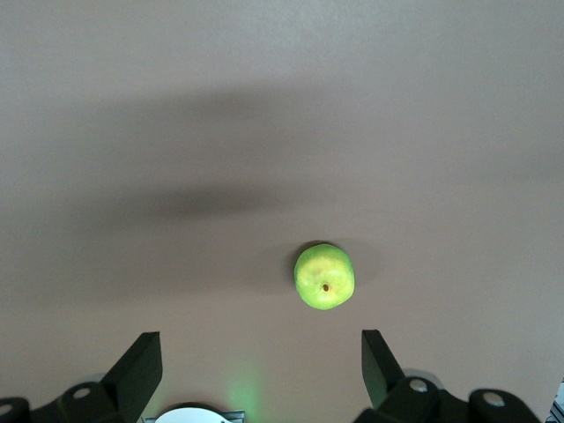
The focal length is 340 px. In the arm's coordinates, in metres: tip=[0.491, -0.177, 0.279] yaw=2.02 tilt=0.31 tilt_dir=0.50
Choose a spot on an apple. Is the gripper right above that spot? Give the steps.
Apple: at (323, 273)
Spot straight below the gripper: (268, 166)
Gap right in the picture ≈ 0.065 m
Gap up in the picture ≈ -0.123 m
Picture right, in the arm's axes = (cos(yaw), sin(yaw)) = (cos(2.02), sin(2.02)) = (-0.434, 0.901)
Picture up, in the arm's axes = (-sin(yaw), cos(yaw)) = (-0.901, -0.434)
Move = gap right × picture right + gap up × picture up = 0.065 × (-0.434, 0.901) + (-0.123) × (-0.901, -0.434) = (0.083, 0.112) m
New position = tip + move = (0.491, -0.177) + (0.083, 0.112) = (0.574, -0.065) m
Distance to move = √(0.083² + 0.112²) = 0.139 m
Lined up (within 0.02 m)? 0.139 ≥ 0.02, so no
